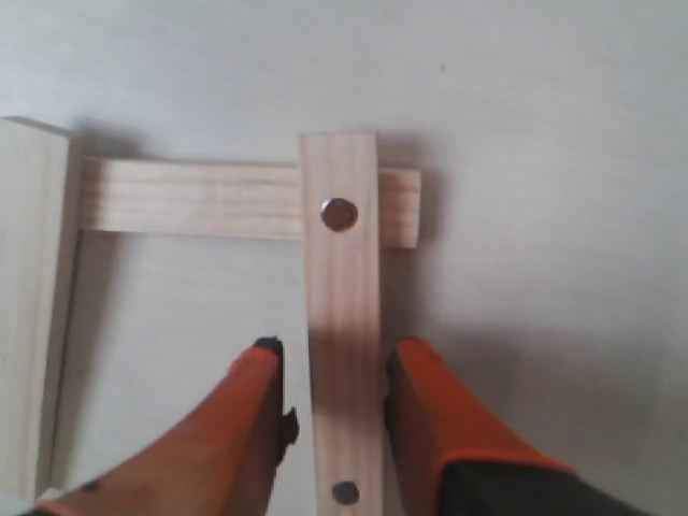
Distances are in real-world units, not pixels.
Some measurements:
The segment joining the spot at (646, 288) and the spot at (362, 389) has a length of 7cm.
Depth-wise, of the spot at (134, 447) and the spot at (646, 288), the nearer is the spot at (646, 288).
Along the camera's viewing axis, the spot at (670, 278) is 12cm out.
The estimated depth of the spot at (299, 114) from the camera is 12cm.
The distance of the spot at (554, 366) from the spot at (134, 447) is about 11cm.
